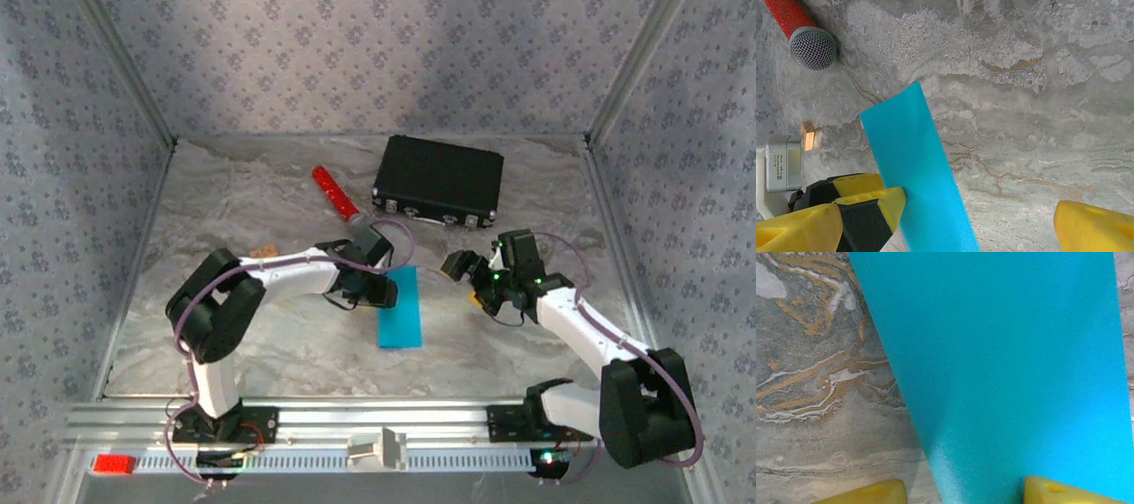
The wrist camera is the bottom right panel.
[INFO] fingertips to the paper at pixel (1008, 366): 47 mm
